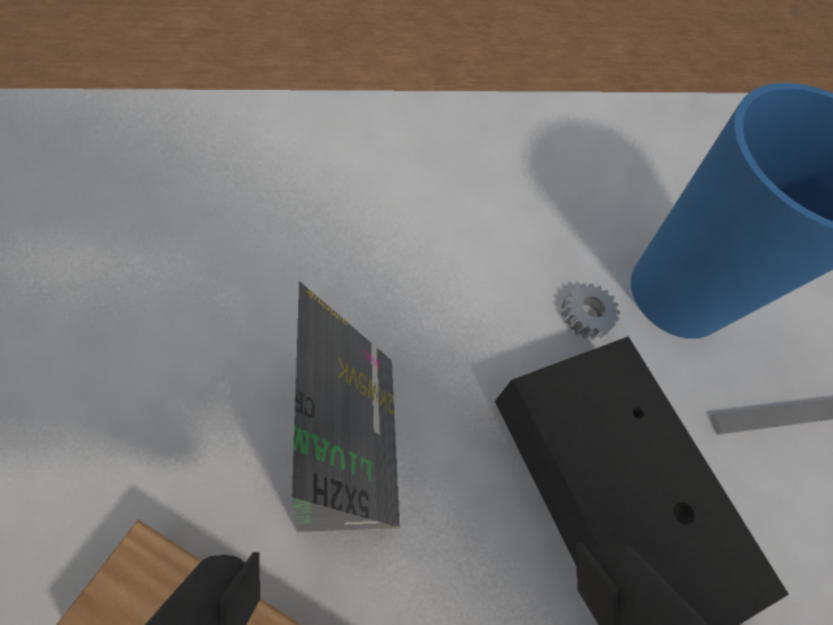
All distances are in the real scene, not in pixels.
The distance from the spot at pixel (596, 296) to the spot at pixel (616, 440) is 7.2cm.
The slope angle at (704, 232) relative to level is 84 degrees.
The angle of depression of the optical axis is 60 degrees.
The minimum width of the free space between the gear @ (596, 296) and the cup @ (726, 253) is 1.3cm.
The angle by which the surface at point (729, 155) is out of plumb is 6 degrees.
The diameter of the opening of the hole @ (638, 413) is 0.4cm.
